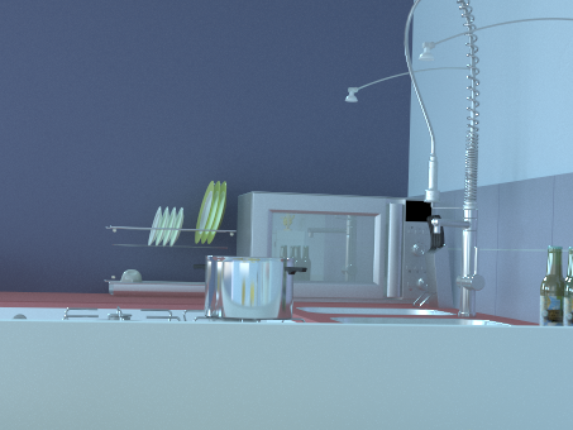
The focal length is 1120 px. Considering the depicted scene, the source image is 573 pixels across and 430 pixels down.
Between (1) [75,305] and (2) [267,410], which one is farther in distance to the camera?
(1) [75,305]

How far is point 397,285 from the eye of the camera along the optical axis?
366 centimetres

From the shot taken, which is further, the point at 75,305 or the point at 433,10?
the point at 433,10

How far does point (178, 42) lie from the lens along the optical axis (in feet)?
13.0

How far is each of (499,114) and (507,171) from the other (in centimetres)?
19

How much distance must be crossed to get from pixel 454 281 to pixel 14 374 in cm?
200

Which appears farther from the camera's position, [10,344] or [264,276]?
[264,276]

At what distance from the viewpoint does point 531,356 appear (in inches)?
72.3

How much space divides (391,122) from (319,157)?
0.98 feet

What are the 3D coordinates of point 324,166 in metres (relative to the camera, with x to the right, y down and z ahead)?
(0.14, -0.17, 4.03)

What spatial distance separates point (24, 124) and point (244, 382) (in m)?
2.33

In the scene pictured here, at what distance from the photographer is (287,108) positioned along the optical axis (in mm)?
4017

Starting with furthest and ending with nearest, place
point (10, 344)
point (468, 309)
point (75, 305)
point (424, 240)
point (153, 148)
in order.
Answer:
point (153, 148)
point (424, 240)
point (75, 305)
point (468, 309)
point (10, 344)

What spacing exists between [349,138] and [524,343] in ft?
7.47

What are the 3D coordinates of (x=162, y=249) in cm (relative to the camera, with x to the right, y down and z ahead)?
(-43, 12, 393)

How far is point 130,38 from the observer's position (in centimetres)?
393

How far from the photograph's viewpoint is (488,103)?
10.7 feet

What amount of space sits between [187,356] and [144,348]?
7cm

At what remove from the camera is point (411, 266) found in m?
3.69

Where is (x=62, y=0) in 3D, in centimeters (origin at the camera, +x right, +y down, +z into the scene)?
(-75, -72, 390)

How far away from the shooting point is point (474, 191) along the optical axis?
2986mm

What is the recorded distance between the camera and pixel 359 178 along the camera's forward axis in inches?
160

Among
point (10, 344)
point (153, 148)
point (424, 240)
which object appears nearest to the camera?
point (10, 344)
